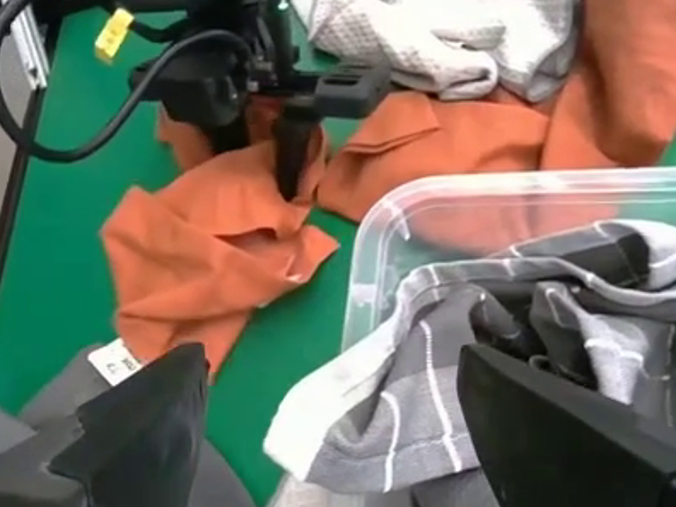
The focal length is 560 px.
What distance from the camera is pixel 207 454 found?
13.22 inches

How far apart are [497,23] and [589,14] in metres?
0.061

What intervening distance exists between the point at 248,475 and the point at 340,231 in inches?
7.21

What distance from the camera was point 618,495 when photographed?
0.226 feet

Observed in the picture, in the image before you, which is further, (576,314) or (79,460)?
(576,314)

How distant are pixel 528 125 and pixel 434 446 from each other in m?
0.278

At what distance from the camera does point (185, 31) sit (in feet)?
1.004

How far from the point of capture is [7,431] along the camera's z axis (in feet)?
1.045

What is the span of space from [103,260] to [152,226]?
0.098 meters

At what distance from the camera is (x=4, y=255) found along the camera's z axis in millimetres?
465

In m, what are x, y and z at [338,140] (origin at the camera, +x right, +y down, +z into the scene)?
(-0.001, -0.089, 0.443)

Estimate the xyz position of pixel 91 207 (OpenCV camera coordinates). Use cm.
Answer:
(-22.3, -4.2, 47.9)

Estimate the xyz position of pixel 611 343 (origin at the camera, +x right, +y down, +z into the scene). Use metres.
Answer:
(0.100, 0.034, 0.212)

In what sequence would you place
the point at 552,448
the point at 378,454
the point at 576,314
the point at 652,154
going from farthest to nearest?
the point at 652,154 → the point at 576,314 → the point at 378,454 → the point at 552,448

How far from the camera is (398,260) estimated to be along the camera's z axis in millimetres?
234

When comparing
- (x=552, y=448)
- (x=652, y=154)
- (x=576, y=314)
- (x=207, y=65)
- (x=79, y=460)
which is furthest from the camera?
(x=652, y=154)

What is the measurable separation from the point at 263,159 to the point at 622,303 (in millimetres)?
248

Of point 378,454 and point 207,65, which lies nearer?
point 378,454

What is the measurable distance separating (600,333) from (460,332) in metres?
0.052

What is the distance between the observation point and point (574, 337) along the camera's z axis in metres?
0.221

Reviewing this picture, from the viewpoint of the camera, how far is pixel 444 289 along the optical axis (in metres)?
0.226

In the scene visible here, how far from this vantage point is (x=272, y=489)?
329 millimetres

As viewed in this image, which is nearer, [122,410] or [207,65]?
[122,410]
